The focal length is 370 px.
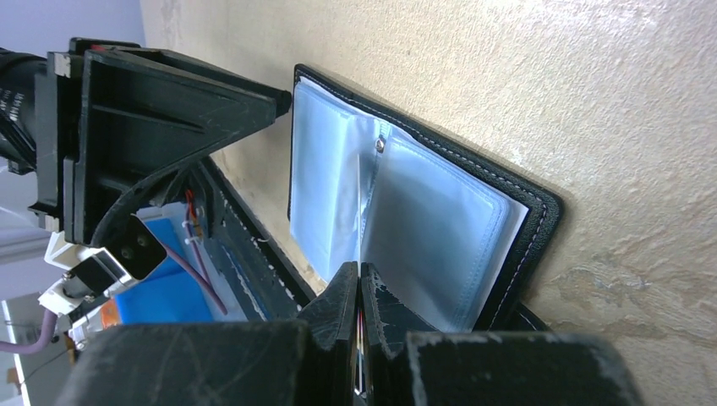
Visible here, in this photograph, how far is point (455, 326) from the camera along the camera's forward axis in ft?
0.445

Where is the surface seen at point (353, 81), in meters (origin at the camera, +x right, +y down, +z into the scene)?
(-0.006, -0.059, 0.171)

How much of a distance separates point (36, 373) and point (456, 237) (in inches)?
55.36

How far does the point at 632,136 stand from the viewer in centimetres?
8.8

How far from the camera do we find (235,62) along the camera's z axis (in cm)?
28.5

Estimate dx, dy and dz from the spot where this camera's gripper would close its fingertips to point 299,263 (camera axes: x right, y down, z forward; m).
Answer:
(-0.046, 0.014, 0.119)

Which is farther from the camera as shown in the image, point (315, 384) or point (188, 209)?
point (188, 209)

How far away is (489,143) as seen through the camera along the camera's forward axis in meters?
0.120

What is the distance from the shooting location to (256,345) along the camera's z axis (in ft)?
0.105

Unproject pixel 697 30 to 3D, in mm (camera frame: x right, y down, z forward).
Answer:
(69, -37, 75)

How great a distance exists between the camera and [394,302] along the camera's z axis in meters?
0.097

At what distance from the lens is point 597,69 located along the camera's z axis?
0.091m

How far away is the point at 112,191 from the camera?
0.189 metres

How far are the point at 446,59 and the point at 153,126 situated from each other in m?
0.143

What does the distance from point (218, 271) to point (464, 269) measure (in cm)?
39.5

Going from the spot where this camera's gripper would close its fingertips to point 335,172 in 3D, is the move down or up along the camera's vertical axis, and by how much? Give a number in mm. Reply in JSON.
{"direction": "up", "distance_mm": 43}

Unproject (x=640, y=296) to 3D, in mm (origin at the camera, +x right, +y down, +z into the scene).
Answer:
(71, 23, 94)

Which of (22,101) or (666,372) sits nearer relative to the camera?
(666,372)

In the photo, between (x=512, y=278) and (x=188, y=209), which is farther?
(x=188, y=209)

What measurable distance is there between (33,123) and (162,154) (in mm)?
65

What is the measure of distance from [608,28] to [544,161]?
0.036 meters

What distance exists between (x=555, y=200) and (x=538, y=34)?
0.047 m

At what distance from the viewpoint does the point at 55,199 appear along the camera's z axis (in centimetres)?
18.3

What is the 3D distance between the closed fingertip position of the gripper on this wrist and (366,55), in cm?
9.3

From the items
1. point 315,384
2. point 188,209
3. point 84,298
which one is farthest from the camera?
point 188,209

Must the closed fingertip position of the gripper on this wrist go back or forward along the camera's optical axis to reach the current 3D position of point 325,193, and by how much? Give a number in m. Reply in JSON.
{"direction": "forward", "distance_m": 0.036}

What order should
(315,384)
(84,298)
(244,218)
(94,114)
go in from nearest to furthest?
1. (315,384)
2. (94,114)
3. (84,298)
4. (244,218)
